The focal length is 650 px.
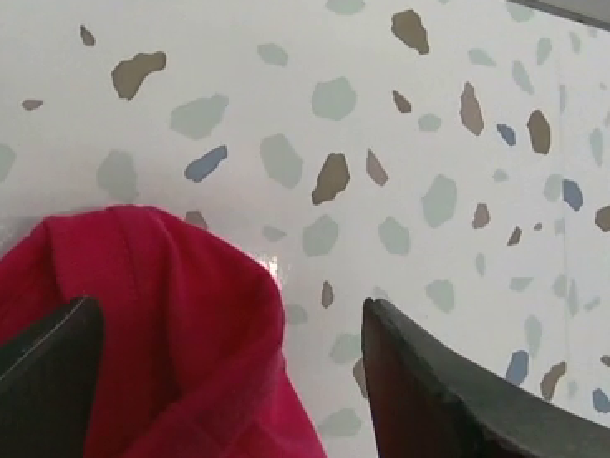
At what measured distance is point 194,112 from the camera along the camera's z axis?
7.65 inches

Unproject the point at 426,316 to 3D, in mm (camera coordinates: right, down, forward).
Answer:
(44, 32, 241)

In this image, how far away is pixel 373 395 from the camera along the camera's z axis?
0.446ft

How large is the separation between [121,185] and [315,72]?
79 mm

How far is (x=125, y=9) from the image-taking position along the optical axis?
18.4 centimetres

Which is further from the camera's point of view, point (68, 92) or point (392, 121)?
point (392, 121)

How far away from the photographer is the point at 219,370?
0.165 metres

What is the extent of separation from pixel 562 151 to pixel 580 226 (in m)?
0.034

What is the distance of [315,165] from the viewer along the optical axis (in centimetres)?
21.7

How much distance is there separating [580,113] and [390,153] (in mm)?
114

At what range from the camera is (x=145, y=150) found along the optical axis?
18.6 cm

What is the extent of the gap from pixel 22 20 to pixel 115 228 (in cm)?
6.3

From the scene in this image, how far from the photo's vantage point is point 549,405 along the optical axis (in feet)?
0.295

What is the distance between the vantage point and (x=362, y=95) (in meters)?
0.229

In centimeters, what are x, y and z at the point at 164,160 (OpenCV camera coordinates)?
(-4.2, -2.0, 18.9)

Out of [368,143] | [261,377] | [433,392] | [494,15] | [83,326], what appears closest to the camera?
[433,392]

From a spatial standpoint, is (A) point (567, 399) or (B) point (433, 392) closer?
(B) point (433, 392)

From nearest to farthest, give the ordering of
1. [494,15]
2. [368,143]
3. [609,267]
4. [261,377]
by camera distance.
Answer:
[261,377] < [368,143] < [494,15] < [609,267]

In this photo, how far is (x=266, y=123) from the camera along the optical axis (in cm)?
20.7

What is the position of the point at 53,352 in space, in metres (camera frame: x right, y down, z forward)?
(-0.044, 0.022, 0.111)

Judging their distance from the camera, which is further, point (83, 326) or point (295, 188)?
point (295, 188)

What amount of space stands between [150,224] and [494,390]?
0.104 metres

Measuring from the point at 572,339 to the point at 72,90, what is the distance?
0.226m
